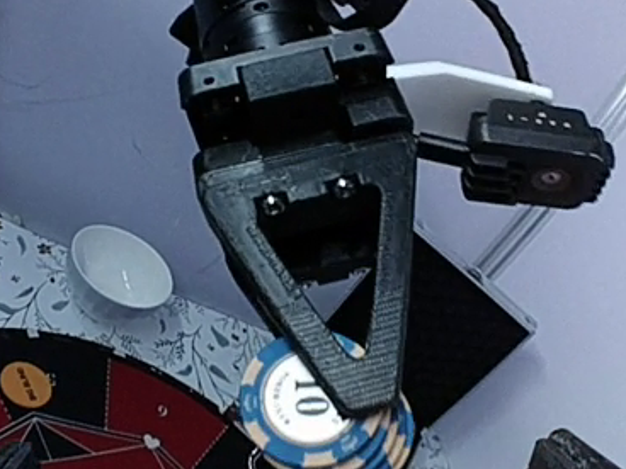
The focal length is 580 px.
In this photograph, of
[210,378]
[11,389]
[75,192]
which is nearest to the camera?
[11,389]

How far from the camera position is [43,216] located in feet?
2.236

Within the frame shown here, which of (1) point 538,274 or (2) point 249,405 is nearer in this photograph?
(2) point 249,405

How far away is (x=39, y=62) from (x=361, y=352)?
57.5 cm

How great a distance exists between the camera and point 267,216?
0.164 meters

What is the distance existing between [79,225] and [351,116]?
618mm

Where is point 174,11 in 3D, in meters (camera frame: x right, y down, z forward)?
(-0.149, -0.240, 0.580)

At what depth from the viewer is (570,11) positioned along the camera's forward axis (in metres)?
0.655

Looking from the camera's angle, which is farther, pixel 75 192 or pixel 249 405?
pixel 75 192

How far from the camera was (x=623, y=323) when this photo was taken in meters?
0.630

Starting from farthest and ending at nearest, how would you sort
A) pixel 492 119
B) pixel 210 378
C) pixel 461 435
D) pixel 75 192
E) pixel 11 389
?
pixel 461 435, pixel 75 192, pixel 210 378, pixel 11 389, pixel 492 119

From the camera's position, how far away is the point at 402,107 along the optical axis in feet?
0.543

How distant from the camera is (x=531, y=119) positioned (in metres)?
0.185

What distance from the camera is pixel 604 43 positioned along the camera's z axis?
0.689m

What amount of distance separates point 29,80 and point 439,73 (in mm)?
552

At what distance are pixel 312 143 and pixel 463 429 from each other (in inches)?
27.83

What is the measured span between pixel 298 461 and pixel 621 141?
75.0cm

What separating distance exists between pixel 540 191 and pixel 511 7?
0.536 m

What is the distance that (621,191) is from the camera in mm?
699

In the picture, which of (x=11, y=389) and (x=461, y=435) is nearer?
(x=11, y=389)

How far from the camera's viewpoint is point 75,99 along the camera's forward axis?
611 millimetres

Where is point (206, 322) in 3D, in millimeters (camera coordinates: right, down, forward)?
(-130, 109, 703)

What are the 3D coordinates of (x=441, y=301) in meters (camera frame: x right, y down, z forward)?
(0.153, 0.081, 0.679)
